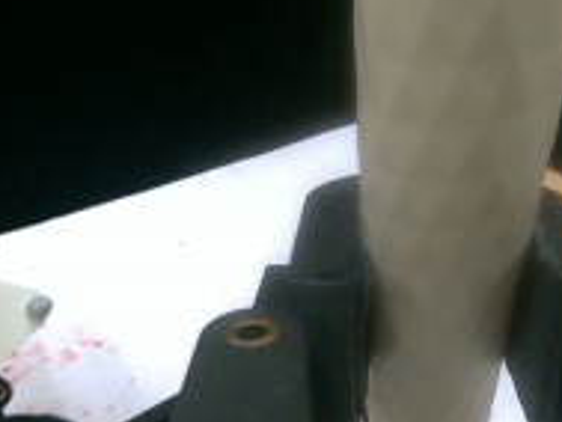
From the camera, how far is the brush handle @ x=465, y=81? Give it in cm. 6.3 cm.
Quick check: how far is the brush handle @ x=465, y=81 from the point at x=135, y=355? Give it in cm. 29.0 cm.
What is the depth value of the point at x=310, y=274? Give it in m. 0.079 m.
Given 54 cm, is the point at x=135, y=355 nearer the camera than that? Yes.
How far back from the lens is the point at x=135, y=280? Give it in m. 0.376 m.
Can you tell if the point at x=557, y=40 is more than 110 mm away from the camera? No.
